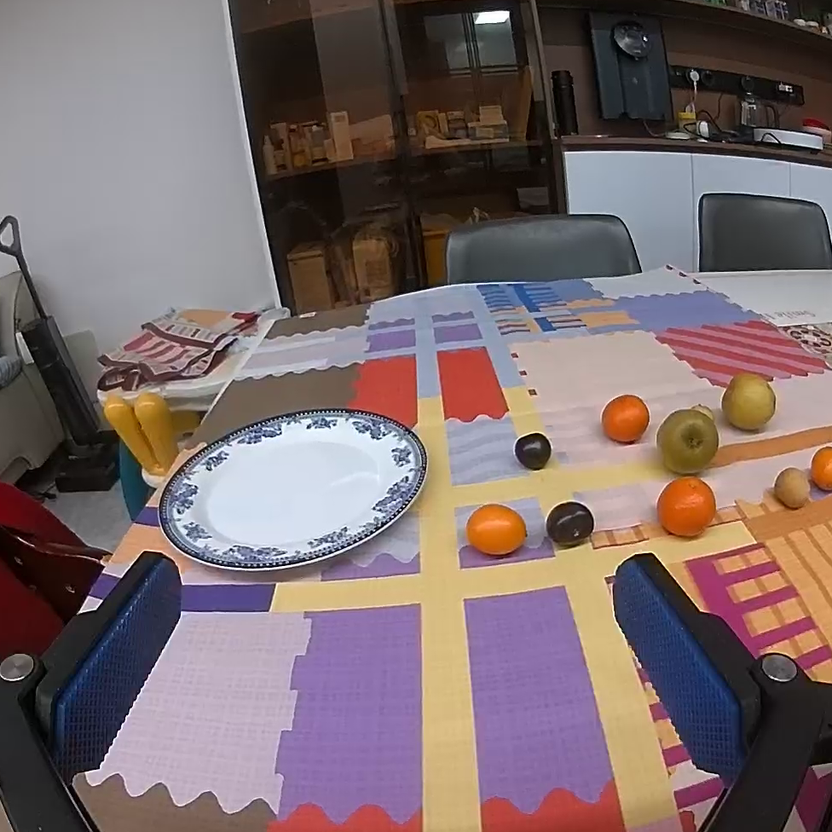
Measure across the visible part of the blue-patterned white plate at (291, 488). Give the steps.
Real span ≈ 21.4 cm
Edge pixels: (160, 522), (425, 456)
Span in pixels = √((425 - 160)² + (522 - 456)²) = 273 px
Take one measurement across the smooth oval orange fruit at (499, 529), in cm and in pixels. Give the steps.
Real span ≈ 3.8 cm
Edge pixels: (465, 529), (526, 529)
Span in pixels = 526 - 465 = 61 px
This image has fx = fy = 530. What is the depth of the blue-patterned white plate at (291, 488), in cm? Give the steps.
Depth = focal length × real span / span in pixels = 530 × 21.4 / 273 = 41.5 cm
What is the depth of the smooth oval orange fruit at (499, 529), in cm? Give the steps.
Depth = focal length × real span / span in pixels = 530 × 3.8 / 61 = 33.0 cm
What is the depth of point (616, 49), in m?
1.32
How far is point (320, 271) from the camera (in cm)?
153.1
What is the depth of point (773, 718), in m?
0.05
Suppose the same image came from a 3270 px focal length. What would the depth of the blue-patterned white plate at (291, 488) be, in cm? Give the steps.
Depth = focal length × real span / span in pixels = 3270 × 21.4 / 273 = 256.3 cm
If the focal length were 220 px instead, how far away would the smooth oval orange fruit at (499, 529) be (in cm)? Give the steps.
Depth = focal length × real span / span in pixels = 220 × 3.8 / 61 = 13.7 cm
